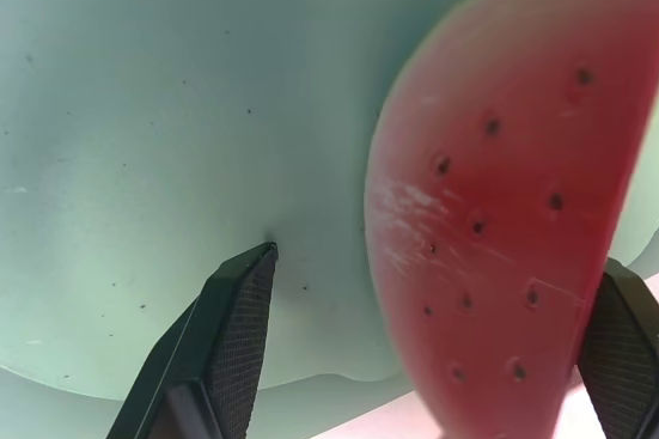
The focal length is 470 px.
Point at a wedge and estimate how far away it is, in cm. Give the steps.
Location: (490, 183)
Edges: (376, 134), (621, 210)
Size in the image = √((621 - 376)² + (210 - 134)²) = 257 px
Actual size ≈ 5.4 cm
Distance = focal length · actual size / size in the image = 470 · 5.4 / 257 = 9.9 cm
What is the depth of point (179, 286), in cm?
13.0
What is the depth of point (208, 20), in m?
0.106
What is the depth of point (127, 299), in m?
0.127
